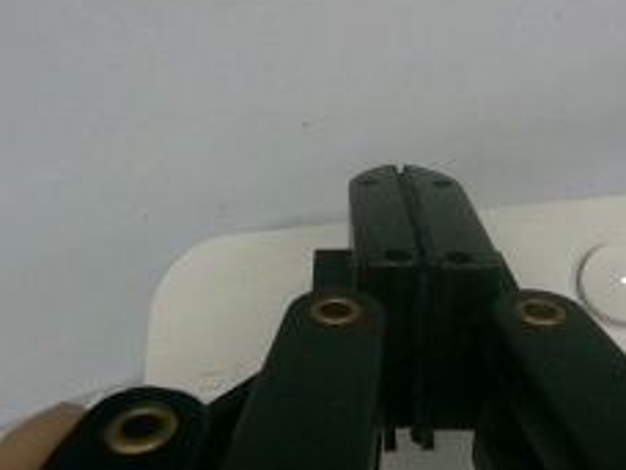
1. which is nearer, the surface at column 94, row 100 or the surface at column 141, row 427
the surface at column 141, row 427
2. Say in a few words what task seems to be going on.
Possibly pressing a round button
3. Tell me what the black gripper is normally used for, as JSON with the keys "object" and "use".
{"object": "black gripper", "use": "grasping and moving objects"}
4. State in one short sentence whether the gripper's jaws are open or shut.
The gripper's jaws are shut.
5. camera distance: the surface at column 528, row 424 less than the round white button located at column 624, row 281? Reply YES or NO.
YES
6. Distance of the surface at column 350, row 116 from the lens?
17.0 cm
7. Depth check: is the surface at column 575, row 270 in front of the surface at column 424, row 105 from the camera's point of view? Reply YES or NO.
YES
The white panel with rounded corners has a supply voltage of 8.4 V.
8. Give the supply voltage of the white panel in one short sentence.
The white panel's supply voltage is 8.4 V.
